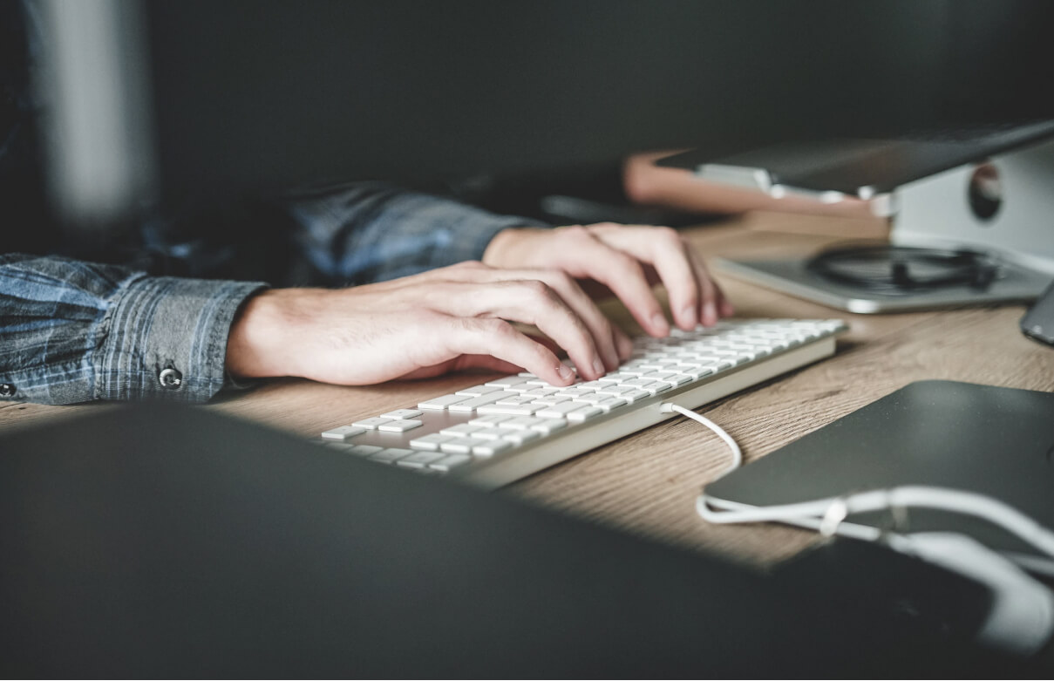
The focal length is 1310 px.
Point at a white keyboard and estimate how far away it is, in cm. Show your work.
Location: (581, 408)
Edge pixels: (328, 446), (842, 328)
Apparent size = √((842 - 328)² + (446 - 328)²) = 527 px
Physical size ≈ 25.0 cm
Distance = focal length · physical size / apparent size = 1310 · 25.0 / 527 = 62.1 cm
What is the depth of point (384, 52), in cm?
55.1
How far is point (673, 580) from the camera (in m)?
0.40
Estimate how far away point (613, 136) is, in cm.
69.8
